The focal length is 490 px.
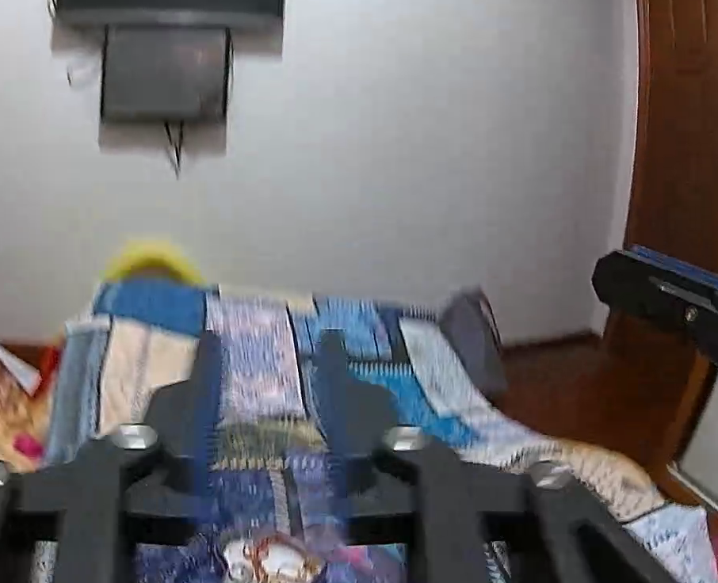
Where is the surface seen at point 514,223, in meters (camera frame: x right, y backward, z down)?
(0.653, -1.945, -0.262)

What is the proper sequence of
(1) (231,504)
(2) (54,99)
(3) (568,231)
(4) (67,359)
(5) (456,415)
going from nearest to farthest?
(1) (231,504) < (4) (67,359) < (5) (456,415) < (2) (54,99) < (3) (568,231)

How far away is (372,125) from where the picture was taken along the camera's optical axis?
5.222 ft

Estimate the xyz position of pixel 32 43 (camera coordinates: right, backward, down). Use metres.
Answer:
(-0.987, -1.106, -0.748)

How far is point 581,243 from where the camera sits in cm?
213.3

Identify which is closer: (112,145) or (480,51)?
(112,145)

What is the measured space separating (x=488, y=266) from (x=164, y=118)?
1.361 meters

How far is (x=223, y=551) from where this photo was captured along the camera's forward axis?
0.377m

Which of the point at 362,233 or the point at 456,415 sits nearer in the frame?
the point at 456,415

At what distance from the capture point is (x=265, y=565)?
14.77 inches

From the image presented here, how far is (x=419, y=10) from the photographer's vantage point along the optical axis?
1511 millimetres

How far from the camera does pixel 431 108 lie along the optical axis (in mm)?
1646

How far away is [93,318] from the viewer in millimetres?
741

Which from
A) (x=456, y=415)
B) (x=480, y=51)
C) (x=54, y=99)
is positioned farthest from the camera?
(x=480, y=51)

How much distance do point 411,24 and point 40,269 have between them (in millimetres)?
1533

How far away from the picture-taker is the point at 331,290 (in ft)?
5.740

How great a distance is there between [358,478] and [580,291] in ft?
7.958

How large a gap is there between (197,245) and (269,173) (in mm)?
333

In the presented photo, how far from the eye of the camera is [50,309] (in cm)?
140.9

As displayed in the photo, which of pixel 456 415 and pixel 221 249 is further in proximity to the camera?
pixel 221 249

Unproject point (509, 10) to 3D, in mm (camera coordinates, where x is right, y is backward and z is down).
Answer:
(645, -1632, -1065)

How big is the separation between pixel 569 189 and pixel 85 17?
199.5 centimetres

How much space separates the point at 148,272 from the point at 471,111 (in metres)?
1.290
